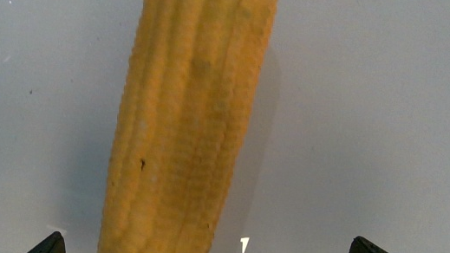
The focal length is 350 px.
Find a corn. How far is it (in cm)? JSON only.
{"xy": [207, 17], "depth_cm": 11.0}
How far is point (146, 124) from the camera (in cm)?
11.4
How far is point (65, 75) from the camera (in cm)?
17.3
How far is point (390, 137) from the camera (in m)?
0.17
